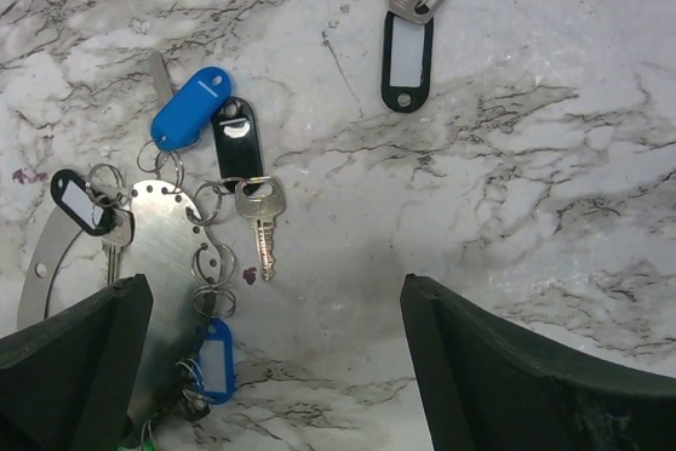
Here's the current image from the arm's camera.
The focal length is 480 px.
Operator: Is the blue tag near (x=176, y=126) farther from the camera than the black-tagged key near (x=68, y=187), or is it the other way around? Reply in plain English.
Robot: The black-tagged key is deeper.
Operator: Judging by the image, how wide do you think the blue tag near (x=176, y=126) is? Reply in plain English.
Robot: Roughly 2.1 cm.
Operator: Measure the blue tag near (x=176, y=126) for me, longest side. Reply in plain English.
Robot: Maybe 5.0 cm.
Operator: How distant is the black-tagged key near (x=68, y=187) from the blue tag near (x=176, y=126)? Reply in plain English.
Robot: About 8.3 cm apart.
